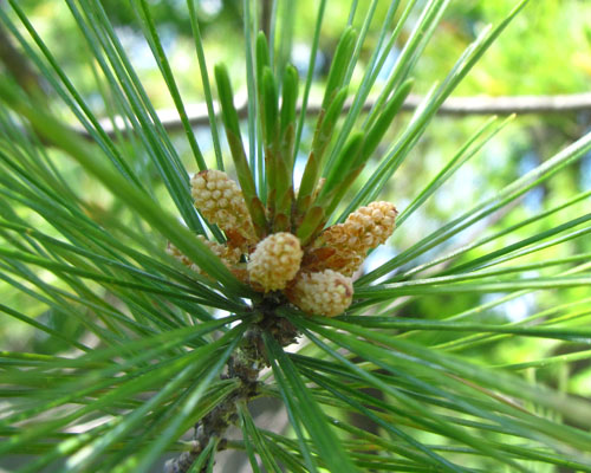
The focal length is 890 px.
the young cone at (352, 239), width
Use millimetres. Reply in plain English. -> Approximately 6 millimetres.
